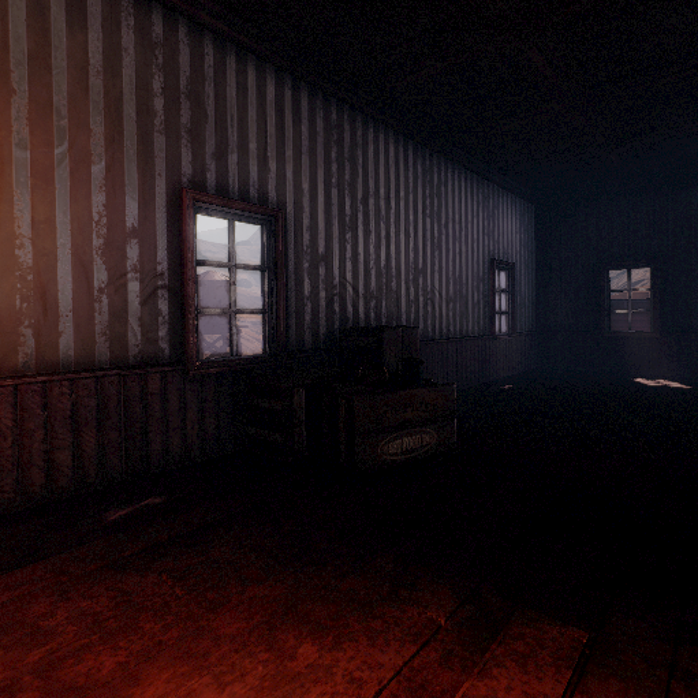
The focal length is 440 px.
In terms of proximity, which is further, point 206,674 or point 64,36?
point 64,36

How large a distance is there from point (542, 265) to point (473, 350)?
12.0 ft

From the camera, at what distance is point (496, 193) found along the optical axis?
818cm

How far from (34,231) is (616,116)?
682 centimetres

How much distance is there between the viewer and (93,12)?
3.14 meters

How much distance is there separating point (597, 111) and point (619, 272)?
3133 inches

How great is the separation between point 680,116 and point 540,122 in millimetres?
1921

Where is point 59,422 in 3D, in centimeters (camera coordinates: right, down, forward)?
(-195, 48, 313)

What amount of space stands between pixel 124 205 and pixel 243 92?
1657 millimetres

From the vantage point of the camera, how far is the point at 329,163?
16.1ft

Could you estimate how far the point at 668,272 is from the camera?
8062 millimetres

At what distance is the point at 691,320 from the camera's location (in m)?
7.88

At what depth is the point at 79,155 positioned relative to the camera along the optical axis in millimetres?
3142

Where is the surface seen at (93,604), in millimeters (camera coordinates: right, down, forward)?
(-1079, 1079, 2007)

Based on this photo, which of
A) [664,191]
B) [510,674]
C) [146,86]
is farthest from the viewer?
[664,191]

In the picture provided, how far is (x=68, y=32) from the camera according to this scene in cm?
305

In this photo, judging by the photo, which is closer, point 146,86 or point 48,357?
point 48,357

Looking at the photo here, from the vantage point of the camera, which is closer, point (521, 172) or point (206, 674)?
point (206, 674)

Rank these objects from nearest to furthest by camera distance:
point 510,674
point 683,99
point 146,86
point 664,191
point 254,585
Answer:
1. point 510,674
2. point 254,585
3. point 146,86
4. point 683,99
5. point 664,191

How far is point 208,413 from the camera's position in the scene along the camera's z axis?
12.9ft

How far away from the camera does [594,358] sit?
29.7 feet

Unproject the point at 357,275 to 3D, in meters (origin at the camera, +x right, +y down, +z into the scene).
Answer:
(0.12, -0.93, 5.33)

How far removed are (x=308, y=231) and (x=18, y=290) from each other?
2.61 m
